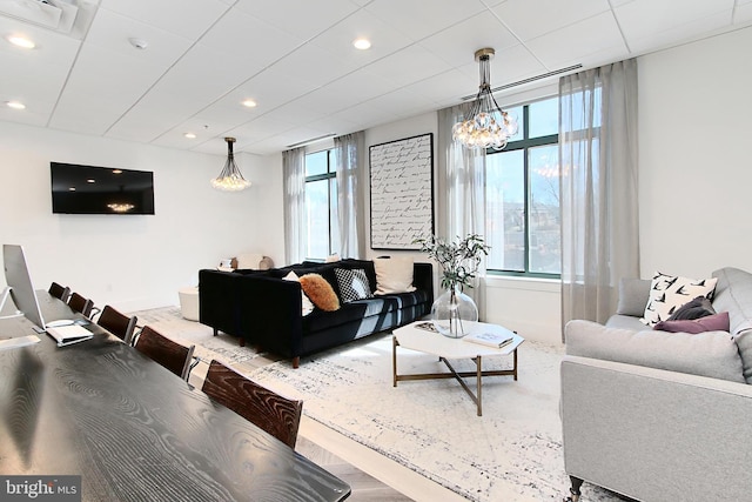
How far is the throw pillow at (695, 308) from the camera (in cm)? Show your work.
Edges: (668, 320), (713, 307)
Real size ≈ 27.8 cm
Size in pixels = √((713 - 668)² + (320 - 307)²) = 47 px
Focal length ≈ 370 px
Depth = focal length · real size / size in pixels = 370 · 27.8 / 47 = 218.9 cm
